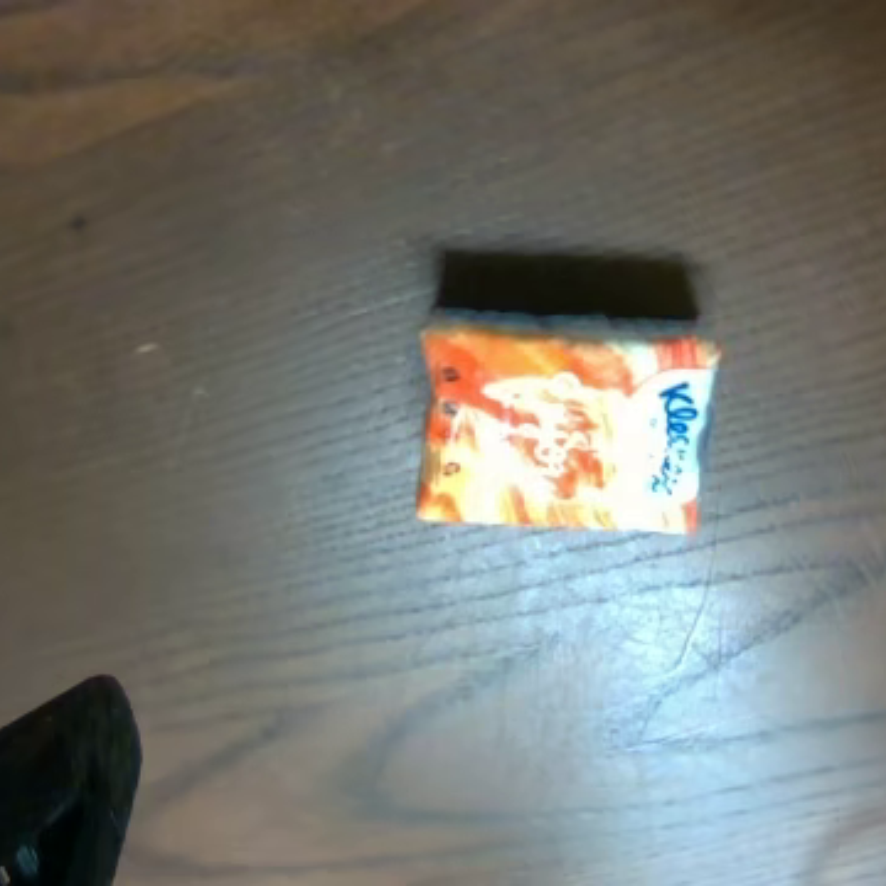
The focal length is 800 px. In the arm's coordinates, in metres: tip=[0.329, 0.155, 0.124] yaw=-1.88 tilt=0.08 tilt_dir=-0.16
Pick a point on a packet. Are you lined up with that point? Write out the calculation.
Packet: at (569, 414)
Going straight down, the gripper lands at: (524, 429)
Offset right in the image: about 0.011 m
Offset up in the image: about 0.004 m
Image right, in the arm's axes = (cos(yaw), sin(yaw)) = (cos(-1.88), sin(-1.88)) = (-0.304, -0.953)
Image up, in the arm's axes = (-sin(yaw), cos(yaw)) = (0.953, -0.304)
Move = offset right * image right + offset up * image up = 0.011 * (-0.304, -0.953) + 0.004 * (0.953, -0.304) = (0.000, -0.012) m
Target = tip + move = (0.329, 0.155) + (0.000, -0.012) = (0.329, 0.143) m
Length of the move = sqrt(0.000^2 + (-0.012)^2) = 0.012 m
Lined up (within 0.02 m)? 0.012 < 0.02, so yes
